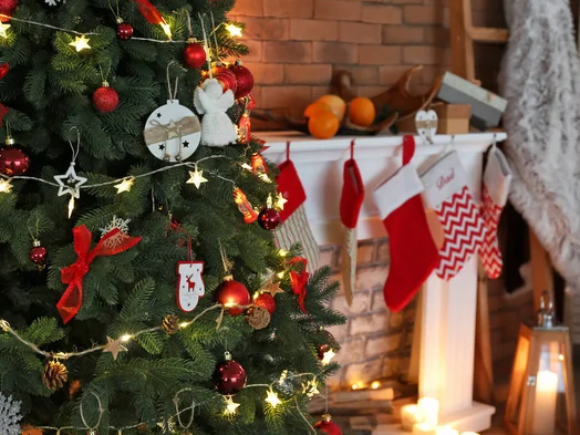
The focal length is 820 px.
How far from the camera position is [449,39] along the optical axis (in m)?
3.00

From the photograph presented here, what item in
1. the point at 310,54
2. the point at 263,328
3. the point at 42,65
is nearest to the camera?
the point at 42,65

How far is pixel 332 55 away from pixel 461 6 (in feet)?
1.63

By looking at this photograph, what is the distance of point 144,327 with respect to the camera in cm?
141

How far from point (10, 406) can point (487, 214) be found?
1.84 m

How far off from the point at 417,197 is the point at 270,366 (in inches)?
40.1

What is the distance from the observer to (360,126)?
2454 mm

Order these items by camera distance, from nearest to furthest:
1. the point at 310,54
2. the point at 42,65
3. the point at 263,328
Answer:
1. the point at 42,65
2. the point at 263,328
3. the point at 310,54

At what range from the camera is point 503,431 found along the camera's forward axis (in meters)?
2.88

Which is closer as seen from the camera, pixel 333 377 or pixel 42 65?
pixel 42 65

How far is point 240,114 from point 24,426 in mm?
712

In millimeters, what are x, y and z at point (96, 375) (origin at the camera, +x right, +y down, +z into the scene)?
(-327, 268, 1400)

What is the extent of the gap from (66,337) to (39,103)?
424 mm

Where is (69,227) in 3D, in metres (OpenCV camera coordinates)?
(-0.38, 0.02, 1.43)

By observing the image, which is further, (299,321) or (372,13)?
(372,13)

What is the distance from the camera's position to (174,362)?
1416 mm

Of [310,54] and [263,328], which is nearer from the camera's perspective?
[263,328]

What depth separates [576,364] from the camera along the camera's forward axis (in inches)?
139

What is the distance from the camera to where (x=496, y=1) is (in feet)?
10.3

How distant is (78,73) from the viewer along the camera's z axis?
135 cm

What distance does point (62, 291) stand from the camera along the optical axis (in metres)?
1.38

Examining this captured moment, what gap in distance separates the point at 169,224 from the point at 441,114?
1.38m

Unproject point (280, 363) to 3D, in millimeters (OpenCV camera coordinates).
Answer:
(-19, 293, 1650)
